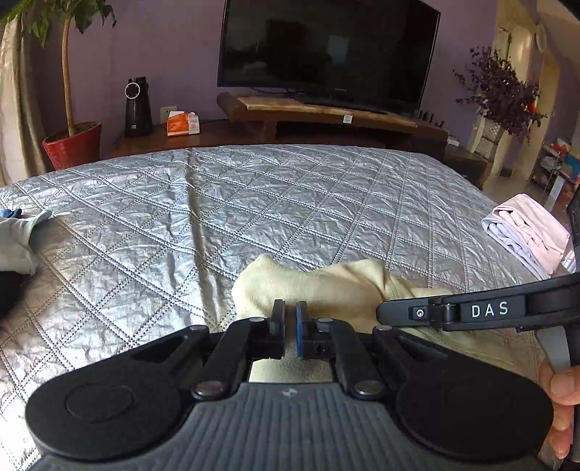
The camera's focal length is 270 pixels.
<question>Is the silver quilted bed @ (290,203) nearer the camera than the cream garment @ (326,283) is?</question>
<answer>No.</answer>
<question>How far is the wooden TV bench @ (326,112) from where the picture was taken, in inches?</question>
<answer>The distance from the camera to the wooden TV bench @ (326,112) is 38.4 inches.</answer>
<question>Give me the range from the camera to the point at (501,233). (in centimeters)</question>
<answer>Along the camera's viewing axis, the point at (501,233) is 35.2 centimeters out.</answer>
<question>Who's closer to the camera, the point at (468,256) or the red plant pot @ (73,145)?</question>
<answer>Weighing the point at (468,256) against the red plant pot @ (73,145) for camera distance, the nearer is the point at (468,256).</answer>
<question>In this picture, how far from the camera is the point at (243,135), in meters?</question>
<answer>The distance from the camera to the point at (243,135) is 0.998 meters.</answer>
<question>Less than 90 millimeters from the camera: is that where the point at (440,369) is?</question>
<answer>Yes.</answer>
